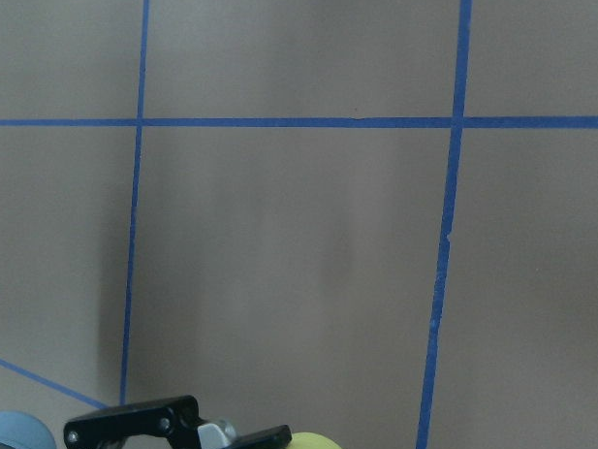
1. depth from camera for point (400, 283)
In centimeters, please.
Approximately 41.0 cm
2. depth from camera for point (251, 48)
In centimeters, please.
Approximately 48.1 cm
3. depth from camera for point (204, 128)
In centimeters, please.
Approximately 50.3 cm
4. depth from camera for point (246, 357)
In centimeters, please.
Approximately 48.3 cm
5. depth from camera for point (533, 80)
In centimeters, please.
Approximately 36.4 cm
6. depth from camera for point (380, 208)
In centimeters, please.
Approximately 41.8 cm
